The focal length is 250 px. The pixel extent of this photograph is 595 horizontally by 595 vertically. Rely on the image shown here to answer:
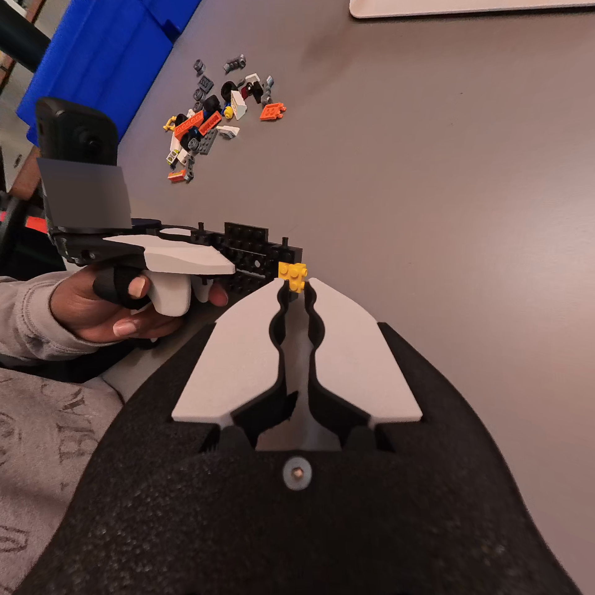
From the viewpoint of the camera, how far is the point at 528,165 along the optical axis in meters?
0.144

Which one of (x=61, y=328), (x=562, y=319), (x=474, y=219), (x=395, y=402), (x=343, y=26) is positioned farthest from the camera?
(x=343, y=26)

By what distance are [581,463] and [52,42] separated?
2.898ft

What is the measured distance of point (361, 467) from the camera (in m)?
0.050

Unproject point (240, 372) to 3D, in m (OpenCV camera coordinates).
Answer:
(-0.017, 0.023, 0.075)

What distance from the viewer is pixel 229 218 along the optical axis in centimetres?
26.2

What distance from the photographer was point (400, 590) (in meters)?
0.037

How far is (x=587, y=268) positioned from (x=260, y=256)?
169mm

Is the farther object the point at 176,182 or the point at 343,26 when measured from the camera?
the point at 176,182

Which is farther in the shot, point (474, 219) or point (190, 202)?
point (190, 202)

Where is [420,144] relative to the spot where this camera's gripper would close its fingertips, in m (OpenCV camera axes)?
(0.088, -0.101, 0.034)

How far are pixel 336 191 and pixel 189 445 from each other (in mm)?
198

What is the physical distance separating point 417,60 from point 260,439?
31.6 cm

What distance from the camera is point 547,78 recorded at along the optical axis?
0.489ft

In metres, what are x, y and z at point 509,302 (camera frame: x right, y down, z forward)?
(0.114, 0.003, 0.134)

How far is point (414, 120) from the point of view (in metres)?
0.185

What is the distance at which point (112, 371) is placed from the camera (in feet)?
0.996

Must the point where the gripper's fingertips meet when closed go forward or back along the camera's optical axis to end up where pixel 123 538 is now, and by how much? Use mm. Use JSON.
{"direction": "back", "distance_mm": 103}

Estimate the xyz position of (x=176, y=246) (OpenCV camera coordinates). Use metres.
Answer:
(-0.080, -0.034, 0.164)

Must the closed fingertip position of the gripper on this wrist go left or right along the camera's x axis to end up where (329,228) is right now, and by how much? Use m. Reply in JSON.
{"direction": "right", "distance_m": 0.025}

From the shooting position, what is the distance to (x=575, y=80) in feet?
0.464

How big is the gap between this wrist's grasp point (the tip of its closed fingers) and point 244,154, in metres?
0.207

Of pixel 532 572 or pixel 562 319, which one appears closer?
pixel 532 572

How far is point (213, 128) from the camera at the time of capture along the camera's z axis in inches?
12.50

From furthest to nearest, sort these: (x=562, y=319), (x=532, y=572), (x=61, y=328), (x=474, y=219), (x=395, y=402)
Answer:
(x=61, y=328)
(x=474, y=219)
(x=562, y=319)
(x=395, y=402)
(x=532, y=572)

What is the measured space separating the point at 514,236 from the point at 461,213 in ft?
0.101

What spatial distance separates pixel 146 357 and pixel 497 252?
1.070 feet
